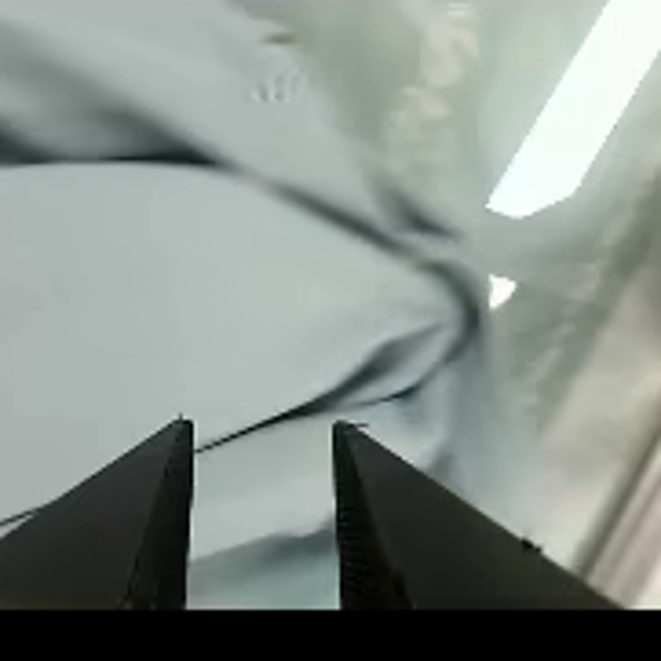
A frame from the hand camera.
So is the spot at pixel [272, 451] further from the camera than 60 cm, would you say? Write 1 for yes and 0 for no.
0
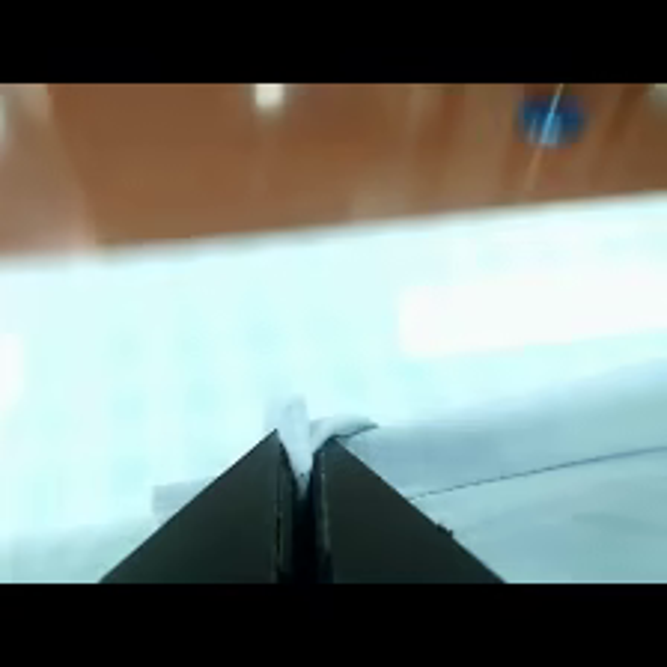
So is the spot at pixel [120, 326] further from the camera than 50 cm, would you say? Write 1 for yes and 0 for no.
1
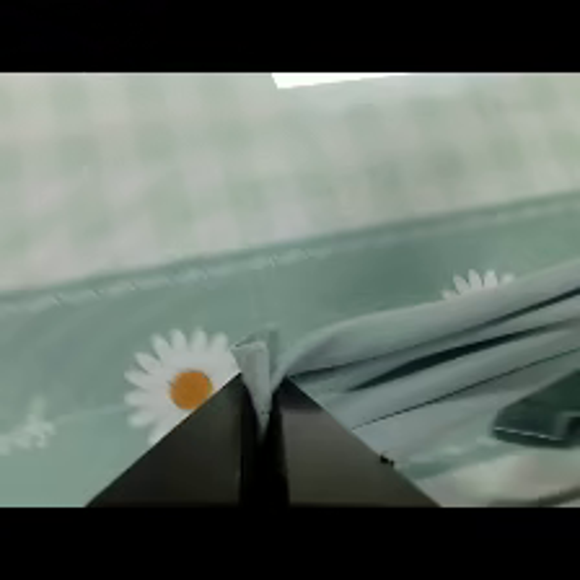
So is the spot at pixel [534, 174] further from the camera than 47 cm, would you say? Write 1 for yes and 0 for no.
1
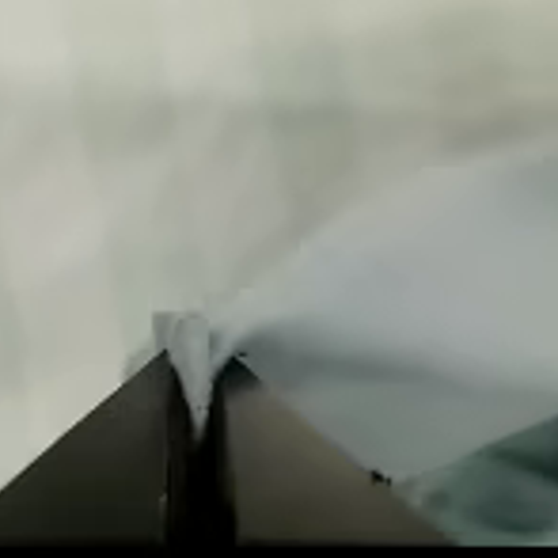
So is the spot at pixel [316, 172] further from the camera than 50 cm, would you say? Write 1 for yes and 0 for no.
0
